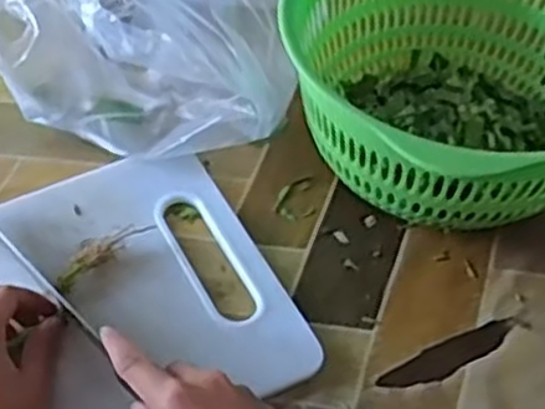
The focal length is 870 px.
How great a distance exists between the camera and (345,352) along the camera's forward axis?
52.3 centimetres

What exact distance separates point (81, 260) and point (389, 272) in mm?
193

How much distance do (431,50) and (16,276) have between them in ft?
1.098

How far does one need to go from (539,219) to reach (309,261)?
0.491 ft

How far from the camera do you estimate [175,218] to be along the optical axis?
57.8 centimetres

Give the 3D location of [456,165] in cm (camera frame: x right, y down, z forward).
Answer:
(9.2, -2.0, 47.3)

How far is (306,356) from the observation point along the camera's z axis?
51.0 cm

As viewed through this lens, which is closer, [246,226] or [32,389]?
[32,389]

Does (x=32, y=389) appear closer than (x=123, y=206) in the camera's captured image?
Yes

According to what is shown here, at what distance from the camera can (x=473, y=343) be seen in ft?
1.756

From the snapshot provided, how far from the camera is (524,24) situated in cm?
63.3

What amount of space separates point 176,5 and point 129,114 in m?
0.099

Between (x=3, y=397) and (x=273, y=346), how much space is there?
159 mm

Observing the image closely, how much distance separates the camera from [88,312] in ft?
1.697

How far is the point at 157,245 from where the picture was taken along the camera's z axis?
21.64 inches

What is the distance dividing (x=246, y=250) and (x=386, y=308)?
0.092 metres

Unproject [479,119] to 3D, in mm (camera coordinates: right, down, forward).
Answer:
(121, -50, 551)

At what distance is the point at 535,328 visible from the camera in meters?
0.543

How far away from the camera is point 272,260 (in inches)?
21.96

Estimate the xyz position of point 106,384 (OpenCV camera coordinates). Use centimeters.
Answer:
(-9.6, 10.4, 48.9)
